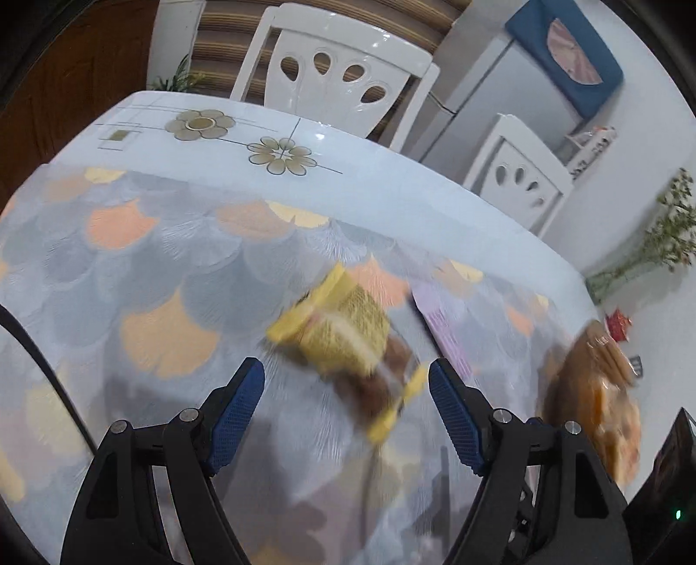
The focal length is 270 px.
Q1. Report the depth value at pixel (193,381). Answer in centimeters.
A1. About 11.6 cm

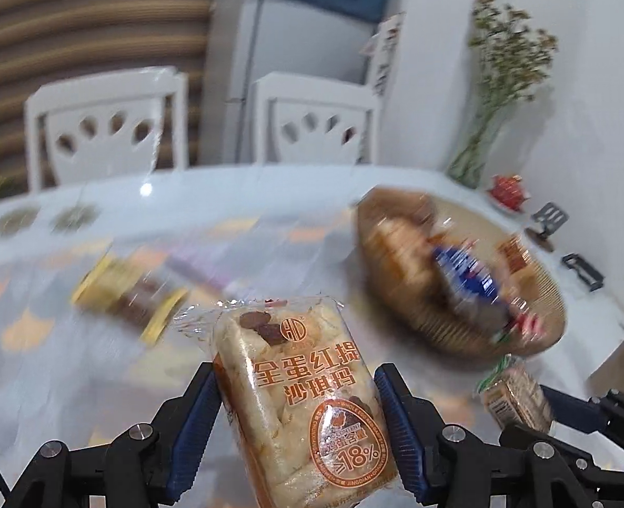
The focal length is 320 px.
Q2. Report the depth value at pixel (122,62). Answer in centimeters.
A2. About 115.9 cm

